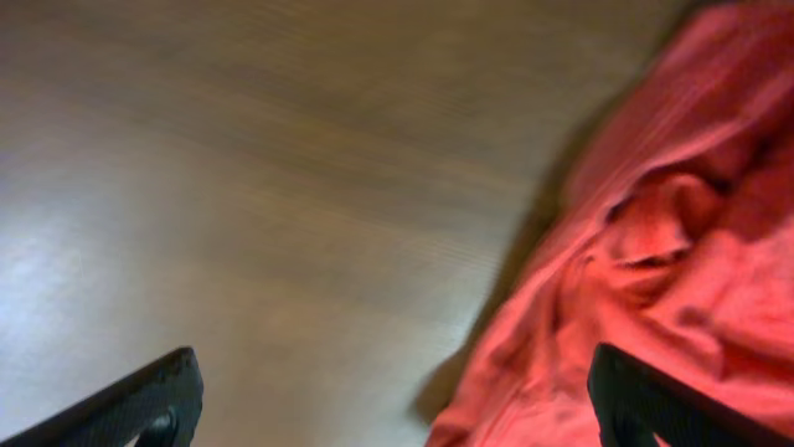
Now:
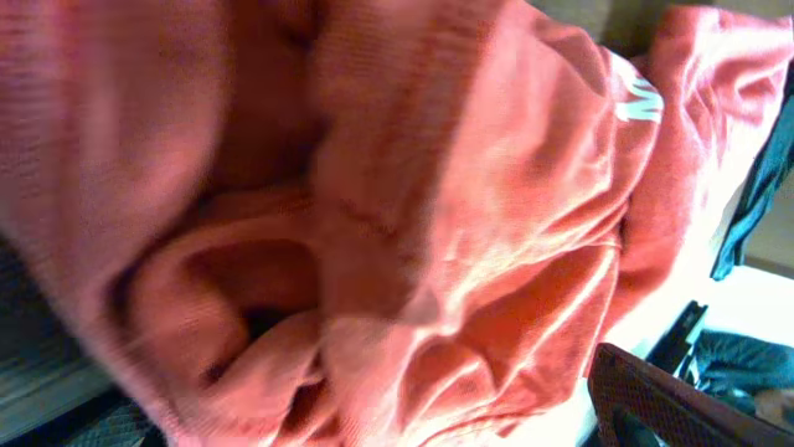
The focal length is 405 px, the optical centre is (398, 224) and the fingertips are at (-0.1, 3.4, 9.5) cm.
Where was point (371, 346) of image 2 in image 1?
[702, 271]
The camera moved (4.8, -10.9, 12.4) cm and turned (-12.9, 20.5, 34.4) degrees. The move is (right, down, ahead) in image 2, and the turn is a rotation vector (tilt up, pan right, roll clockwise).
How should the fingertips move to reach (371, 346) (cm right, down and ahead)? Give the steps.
In image 1: (702, 271)
Lens distortion: small
Without the rotation = (702, 271) rotated by (12.9, -20.5, -34.4) degrees = (484, 65)
Shift in y = 65 - 346 = -281 px
Pixels from centre = 65 - 224 = -159 px
Depth = (focal length × move down - pixels from centre × move ahead) / shift = (405 × (-10.9) - (-159) × 12.4) / (-281) = (-4414.5 - (-1971.6)) / (-281) = -2442.9 / (-281) = 8.7 cm
Right of the camera = (x - centre x) × depth / focal length = (371 - 398) × 8.7 / 405 = -0.6 cm
Down from the camera = (y - centre y) × depth / focal length = (346 - 224) × 8.7 / 405 = 2.6 cm
Offset = (right, down, depth) - fingertips = (-0.6, 2.6, 8.7) - (-0.1, 3.4, 9.5) = (-0.5, -0.8, -0.8) cm
Between the fingers? maybe
